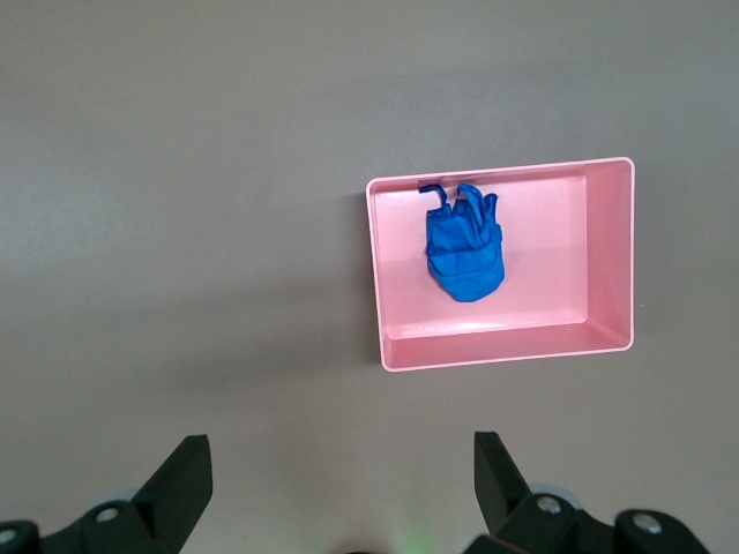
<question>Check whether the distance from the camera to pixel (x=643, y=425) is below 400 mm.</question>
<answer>no</answer>
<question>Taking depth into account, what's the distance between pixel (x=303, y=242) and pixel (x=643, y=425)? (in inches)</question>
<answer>23.3 in</answer>
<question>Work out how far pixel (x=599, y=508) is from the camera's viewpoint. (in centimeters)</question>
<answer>71.2 cm</answer>
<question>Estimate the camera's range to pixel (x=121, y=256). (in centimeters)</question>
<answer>63.7 cm</answer>
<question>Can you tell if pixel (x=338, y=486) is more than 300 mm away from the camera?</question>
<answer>yes</answer>
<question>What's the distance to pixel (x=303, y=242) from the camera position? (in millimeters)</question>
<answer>636 mm</answer>
